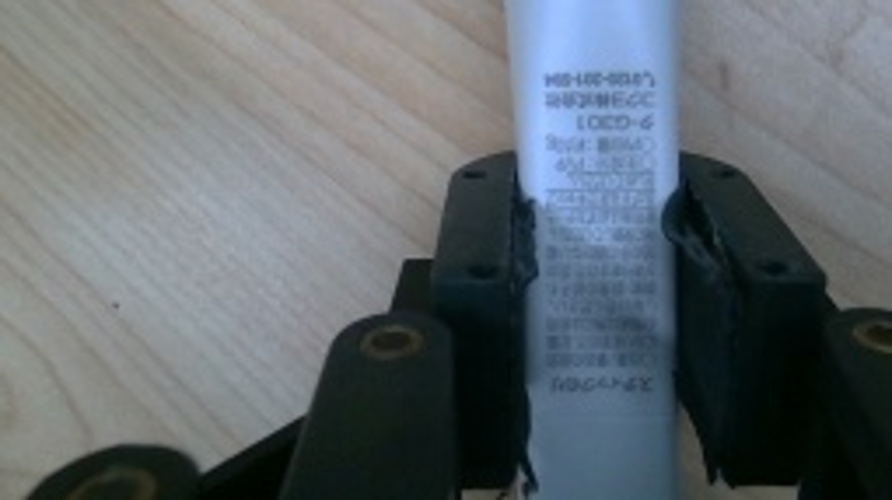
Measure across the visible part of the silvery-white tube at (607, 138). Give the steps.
Actual size ≈ 1.6 cm
Edge pixels: (519, 138), (676, 138)
Size in pixels = 676 − 519 = 157 px
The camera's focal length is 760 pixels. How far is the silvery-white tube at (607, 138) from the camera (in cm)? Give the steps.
Distance from the camera = focal length × actual size / size in pixels = 760 × 1.6 / 157 = 7.7 cm
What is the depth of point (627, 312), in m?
0.079
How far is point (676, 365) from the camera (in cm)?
8.1
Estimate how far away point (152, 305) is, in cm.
11.1
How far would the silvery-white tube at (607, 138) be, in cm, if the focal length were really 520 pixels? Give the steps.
Distance from the camera = focal length × actual size / size in pixels = 520 × 1.6 / 157 = 5.3 cm
